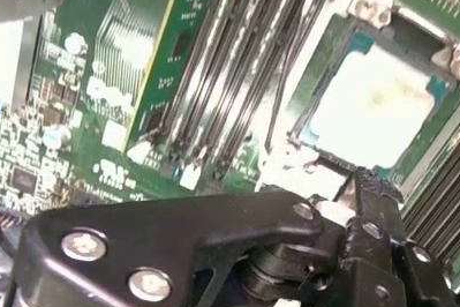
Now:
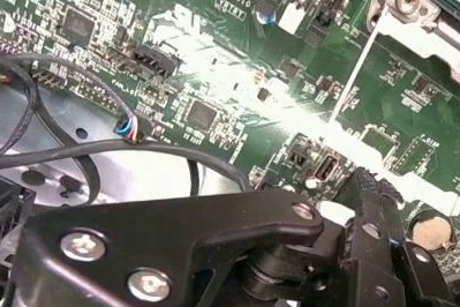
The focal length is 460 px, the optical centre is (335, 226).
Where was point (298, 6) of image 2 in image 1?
[195, 166]
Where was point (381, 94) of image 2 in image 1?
hidden
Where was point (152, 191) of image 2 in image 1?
hidden
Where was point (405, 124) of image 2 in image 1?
hidden
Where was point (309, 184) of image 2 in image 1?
hidden
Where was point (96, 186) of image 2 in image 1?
hidden
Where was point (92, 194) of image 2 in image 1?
out of view
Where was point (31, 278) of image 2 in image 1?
on the gripper
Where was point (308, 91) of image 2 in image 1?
hidden
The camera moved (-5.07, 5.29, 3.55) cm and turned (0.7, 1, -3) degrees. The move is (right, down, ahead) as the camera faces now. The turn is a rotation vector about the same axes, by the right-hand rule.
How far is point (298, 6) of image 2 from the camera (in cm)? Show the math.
In image 1: (195, 166)
Lens distortion: small
With the camera's turn undone = (195, 166) rotated by (-0.7, -1, 3) degrees = (190, 164)
Shift in y = 164 - 6 = 158 px
Pixels from centre = 164 - 226 = -62 px
Depth = (focal length × move down - pixels from centre × move ahead) / shift = (460 × 5.29 - (-62) × 3.55) / 158 = (2433.4 - (-220.1)) / 158 = 2653.5 / 158 = 16.8 cm
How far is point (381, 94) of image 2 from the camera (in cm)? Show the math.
In image 1: hidden, so can't triangulate
Depth by eye ≈ 19.7 cm
